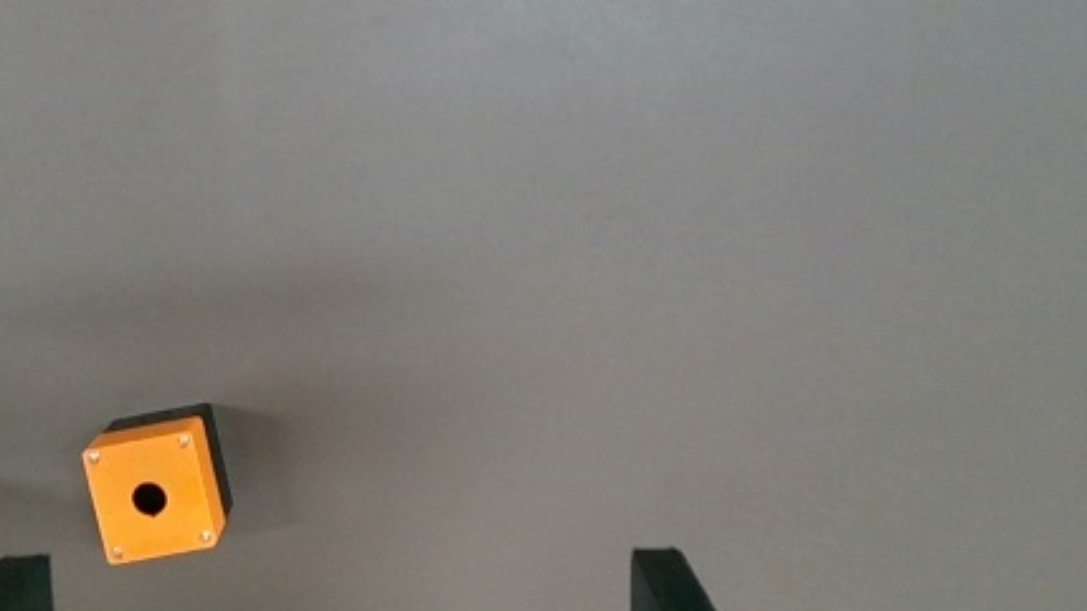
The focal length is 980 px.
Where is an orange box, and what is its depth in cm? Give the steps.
Position in the image: (158, 480)
Endpoints: (144, 416), (171, 553)
Span in the image = √((171 − 144)² + (553 − 416)²) = 140 px
Physical span ≈ 8.9 cm
Depth = focal length × physical span / span in the image = 980 × 8.9 / 140 = 62.3 cm
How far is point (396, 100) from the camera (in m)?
0.654
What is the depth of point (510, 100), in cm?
65.3
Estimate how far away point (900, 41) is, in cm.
64.5
